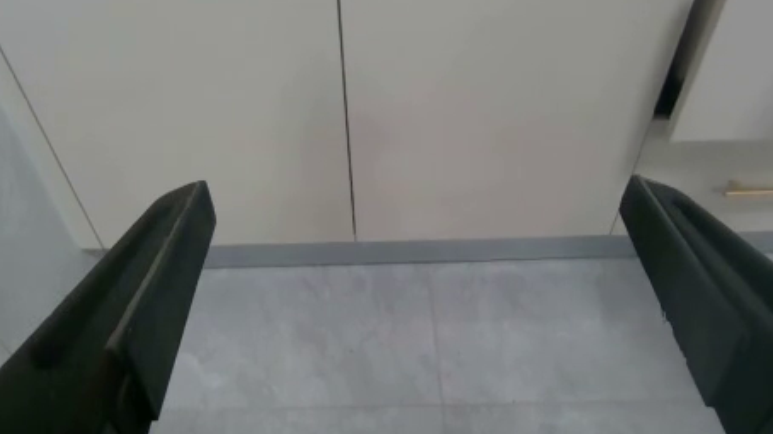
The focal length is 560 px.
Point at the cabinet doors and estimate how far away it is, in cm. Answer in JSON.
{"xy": [518, 62], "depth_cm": 69.3}
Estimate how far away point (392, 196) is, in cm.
87.1
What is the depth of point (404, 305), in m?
1.009
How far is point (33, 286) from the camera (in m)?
0.818
